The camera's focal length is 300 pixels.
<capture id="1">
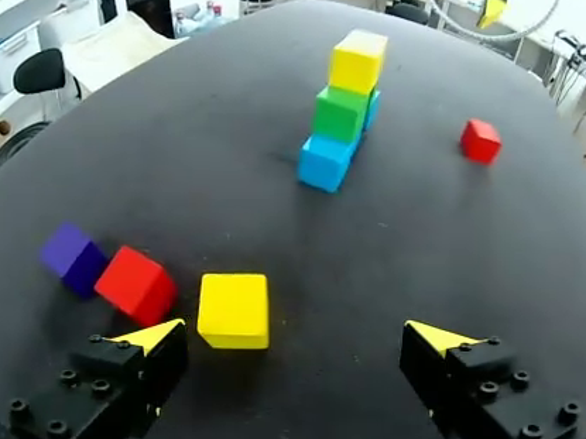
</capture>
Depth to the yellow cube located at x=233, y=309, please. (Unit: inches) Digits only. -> 5.1
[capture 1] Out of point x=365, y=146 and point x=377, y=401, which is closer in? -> point x=377, y=401
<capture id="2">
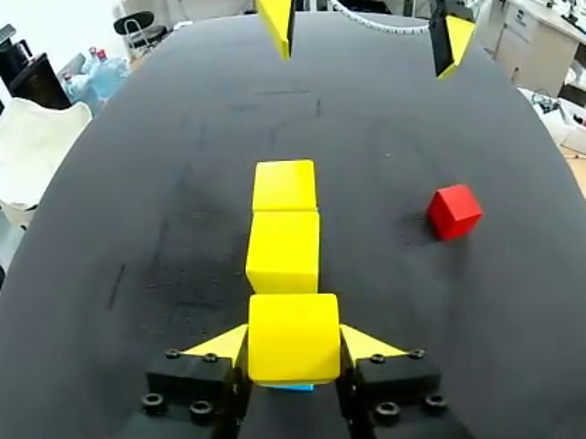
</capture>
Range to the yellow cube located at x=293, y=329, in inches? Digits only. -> 3.8
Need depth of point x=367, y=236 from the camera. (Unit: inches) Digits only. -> 9.0
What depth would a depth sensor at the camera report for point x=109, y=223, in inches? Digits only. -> 9.9
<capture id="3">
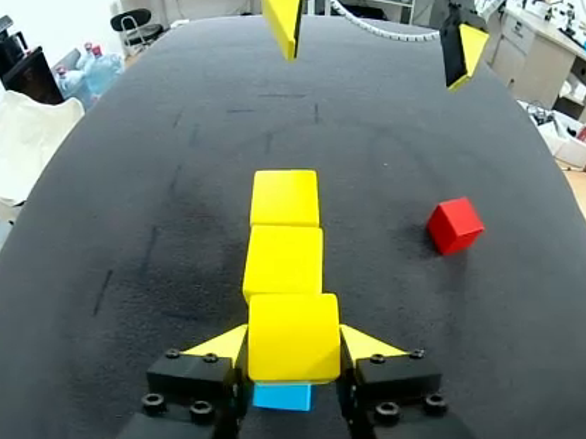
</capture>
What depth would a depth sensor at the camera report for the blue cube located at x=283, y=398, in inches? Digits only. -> 5.3
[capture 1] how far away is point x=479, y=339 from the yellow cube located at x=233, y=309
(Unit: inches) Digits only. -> 5.8
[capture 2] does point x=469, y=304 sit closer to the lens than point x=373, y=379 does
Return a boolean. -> false
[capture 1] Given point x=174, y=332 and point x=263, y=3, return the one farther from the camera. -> point x=263, y=3
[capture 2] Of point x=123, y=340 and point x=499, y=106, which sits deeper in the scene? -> point x=499, y=106
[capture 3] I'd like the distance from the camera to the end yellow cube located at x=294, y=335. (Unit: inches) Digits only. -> 3.7
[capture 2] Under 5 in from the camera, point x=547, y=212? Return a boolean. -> false
